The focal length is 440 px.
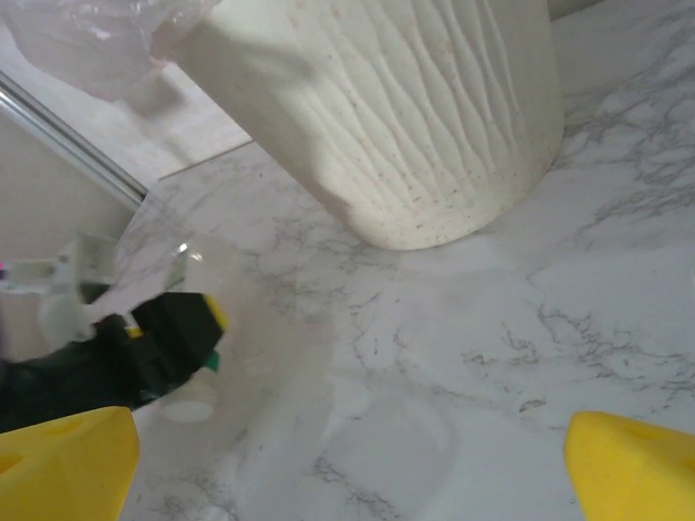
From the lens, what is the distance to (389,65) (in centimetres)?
23.2

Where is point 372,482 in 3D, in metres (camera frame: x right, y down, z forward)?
(0.016, 0.139, 0.269)

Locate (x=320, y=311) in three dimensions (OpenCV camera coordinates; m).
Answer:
(-0.024, 0.044, 0.381)

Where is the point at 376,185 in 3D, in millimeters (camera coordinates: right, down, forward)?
(20, -52, 300)

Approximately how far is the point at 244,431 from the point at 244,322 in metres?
0.114

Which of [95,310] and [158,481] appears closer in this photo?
[158,481]

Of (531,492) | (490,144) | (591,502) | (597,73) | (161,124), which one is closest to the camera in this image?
(591,502)

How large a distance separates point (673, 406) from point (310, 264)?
299mm

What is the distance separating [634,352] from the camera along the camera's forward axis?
9.09 inches

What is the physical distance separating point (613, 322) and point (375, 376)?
6.09 inches

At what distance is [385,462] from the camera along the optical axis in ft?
0.888

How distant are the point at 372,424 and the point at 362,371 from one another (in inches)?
1.62

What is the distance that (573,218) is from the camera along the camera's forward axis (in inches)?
11.71

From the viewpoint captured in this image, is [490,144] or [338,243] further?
[338,243]

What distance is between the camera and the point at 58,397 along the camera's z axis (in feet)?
0.819

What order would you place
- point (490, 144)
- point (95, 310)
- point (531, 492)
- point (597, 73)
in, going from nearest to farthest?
point (531, 492), point (490, 144), point (597, 73), point (95, 310)

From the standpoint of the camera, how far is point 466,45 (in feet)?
0.785

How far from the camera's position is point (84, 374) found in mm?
265

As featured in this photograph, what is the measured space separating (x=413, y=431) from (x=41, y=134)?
81.7 cm

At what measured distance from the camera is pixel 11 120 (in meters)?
0.726

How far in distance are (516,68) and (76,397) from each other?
13.13 inches

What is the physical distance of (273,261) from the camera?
46.4 cm
